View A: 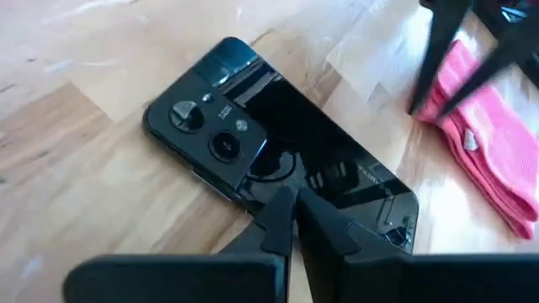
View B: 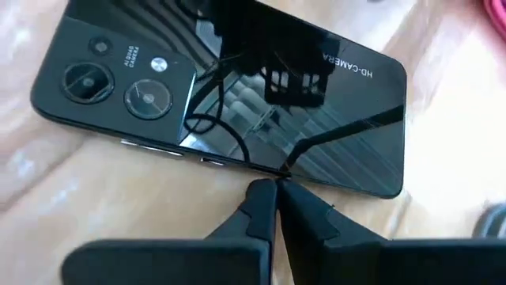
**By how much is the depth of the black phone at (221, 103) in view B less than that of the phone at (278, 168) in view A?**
27 mm

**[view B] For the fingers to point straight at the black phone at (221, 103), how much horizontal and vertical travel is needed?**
23 mm left, 37 mm up

